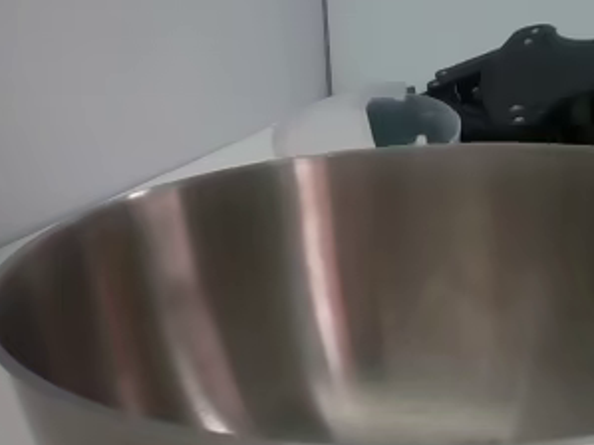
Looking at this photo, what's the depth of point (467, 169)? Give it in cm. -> Estimated at 40.5 cm.
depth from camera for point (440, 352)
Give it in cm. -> Depth: 40.6 cm.
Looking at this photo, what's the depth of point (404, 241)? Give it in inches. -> Depth: 16.1 in.
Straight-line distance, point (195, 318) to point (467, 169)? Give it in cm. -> Straight line: 10.3 cm.
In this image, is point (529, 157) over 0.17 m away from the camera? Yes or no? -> yes
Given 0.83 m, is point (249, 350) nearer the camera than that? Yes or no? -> yes
